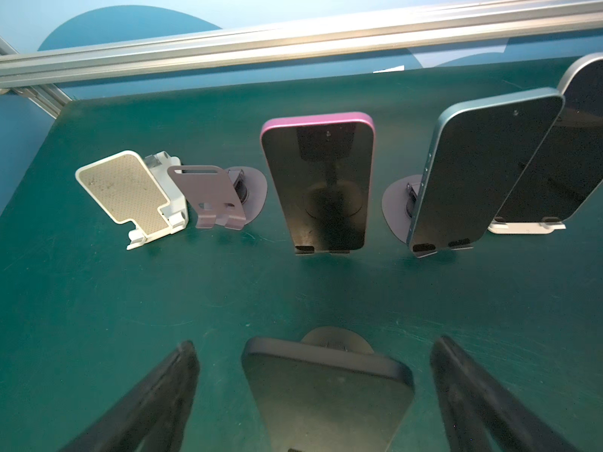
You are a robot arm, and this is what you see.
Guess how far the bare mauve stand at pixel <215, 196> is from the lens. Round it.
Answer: It's about 11 inches away.
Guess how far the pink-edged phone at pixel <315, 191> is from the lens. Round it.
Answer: It's about 7 inches away.
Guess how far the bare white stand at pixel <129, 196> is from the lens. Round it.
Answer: It's about 11 inches away.
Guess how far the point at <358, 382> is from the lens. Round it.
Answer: It's about 4 inches away.
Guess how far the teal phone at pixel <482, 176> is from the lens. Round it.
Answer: It's about 7 inches away.
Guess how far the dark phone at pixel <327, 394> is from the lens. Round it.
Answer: It's about 4 inches away.
